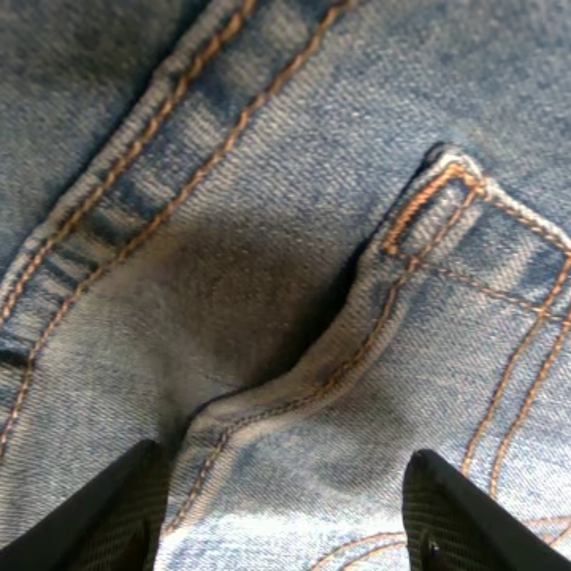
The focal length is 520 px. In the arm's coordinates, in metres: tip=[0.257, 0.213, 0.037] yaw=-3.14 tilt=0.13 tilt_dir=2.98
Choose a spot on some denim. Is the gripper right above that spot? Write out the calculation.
Denim: pixel (413, 235)
Going straight down, the gripper lands at: (279, 425)
Offset right in the image ~ 0.025 m
Offset up in the image ~ 0.038 m
Image right, in the arm's axes = (cos(yaw), sin(yaw)) = (cos(-3.14), sin(-3.14)) = (-1.000, -0.002)
Image up, in the arm's axes = (-sin(yaw), cos(yaw)) = (0.002, -1.000)
Move = offset right * image right + offset up * image up = 0.025 * (-1.000, -0.002) + 0.038 * (0.002, -1.000) = (-0.025, -0.038) m
New position = tip + move = (0.257, 0.213) + (-0.025, -0.038) = (0.232, 0.175) m
Distance to move = sqrt((-0.025)**2 + (-0.038)**2) = 0.045 m
Lined up (within 0.02 m)? 0.045 >= 0.02, so no
